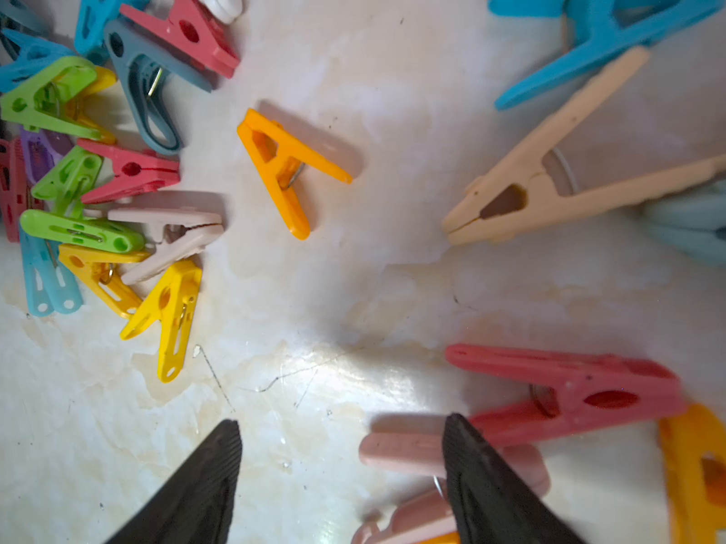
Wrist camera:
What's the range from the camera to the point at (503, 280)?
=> roughly 104 mm
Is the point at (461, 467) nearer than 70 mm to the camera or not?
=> no
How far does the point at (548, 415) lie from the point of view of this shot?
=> roughly 96 mm
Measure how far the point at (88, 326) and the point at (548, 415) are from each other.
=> roughly 232 mm
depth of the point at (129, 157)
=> roughly 129 mm
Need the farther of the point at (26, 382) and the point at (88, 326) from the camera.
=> the point at (26, 382)
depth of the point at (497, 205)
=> roughly 93 mm
